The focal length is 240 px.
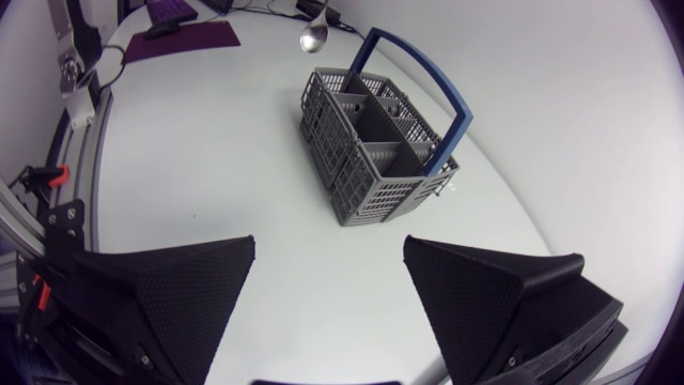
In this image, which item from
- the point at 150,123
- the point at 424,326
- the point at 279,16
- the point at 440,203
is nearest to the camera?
the point at 424,326

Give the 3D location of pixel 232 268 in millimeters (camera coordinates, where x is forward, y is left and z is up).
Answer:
(79, 36, -32)

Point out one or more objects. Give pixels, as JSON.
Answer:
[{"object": "grey mesh cutlery basket", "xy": [376, 144]}, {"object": "silver metal spoon", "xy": [313, 39]}]

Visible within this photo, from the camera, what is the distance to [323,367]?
209 mm

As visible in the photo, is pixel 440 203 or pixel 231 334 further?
pixel 440 203

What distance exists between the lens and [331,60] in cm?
65.6

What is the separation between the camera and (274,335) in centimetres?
21.8

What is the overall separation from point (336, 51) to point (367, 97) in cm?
47.1

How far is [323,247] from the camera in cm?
30.4

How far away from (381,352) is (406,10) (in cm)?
97.4

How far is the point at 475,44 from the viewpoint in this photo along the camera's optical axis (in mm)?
551

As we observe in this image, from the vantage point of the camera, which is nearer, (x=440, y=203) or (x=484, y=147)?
(x=440, y=203)

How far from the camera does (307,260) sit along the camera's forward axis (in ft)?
0.938

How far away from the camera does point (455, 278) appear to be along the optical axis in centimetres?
6.3

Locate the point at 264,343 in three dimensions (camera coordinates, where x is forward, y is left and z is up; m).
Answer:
(0.209, 0.072, -0.174)

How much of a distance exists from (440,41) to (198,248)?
0.847 meters

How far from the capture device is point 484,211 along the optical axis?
0.458 metres

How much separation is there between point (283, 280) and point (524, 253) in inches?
21.11
